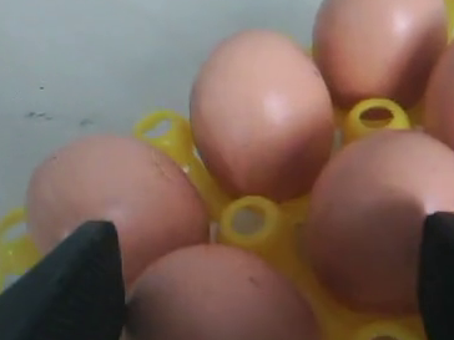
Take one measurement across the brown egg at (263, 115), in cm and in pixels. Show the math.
Physical size ~ 4.1 cm
Edge pixels: (190, 115), (332, 115)
Size in pixels = 332 - 190 = 142 px
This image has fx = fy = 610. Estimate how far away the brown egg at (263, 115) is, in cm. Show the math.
Depth = focal length * physical size / size in pixels = 610 * 4.1 / 142 = 17.6 cm
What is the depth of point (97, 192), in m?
0.150
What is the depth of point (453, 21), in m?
0.228
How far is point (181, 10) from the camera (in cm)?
31.4
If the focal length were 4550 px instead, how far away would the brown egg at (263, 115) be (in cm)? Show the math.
Depth = focal length * physical size / size in pixels = 4550 * 4.1 / 142 = 131.4 cm
